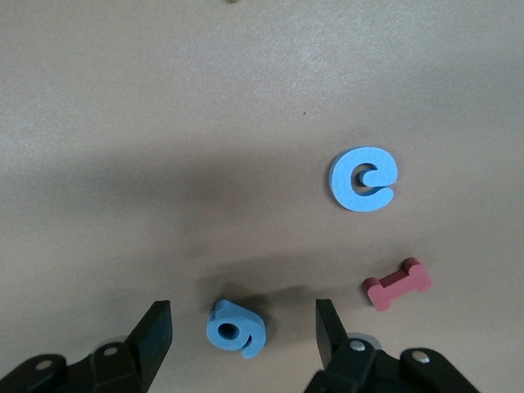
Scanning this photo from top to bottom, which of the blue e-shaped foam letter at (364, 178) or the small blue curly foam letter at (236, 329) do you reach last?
the small blue curly foam letter
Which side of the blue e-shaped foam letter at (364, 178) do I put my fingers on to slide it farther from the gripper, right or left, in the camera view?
left
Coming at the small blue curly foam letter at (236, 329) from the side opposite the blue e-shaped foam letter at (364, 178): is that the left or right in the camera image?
left
